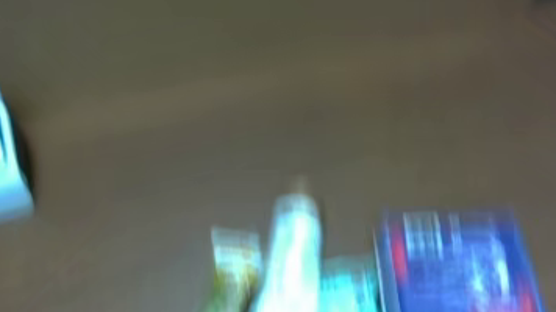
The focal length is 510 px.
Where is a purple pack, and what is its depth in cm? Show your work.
Pixel: (461, 295)
Edges: (384, 286), (534, 281)
Size in the image = √((534 − 384)² + (286 − 281)²) = 150 px
True size ≈ 13.1 cm
Depth = focal length × true size ÷ size in the image = 510 × 13.1 ÷ 150 = 44.5 cm
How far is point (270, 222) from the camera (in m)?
0.585
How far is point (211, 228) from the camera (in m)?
0.590
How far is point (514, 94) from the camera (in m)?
0.628
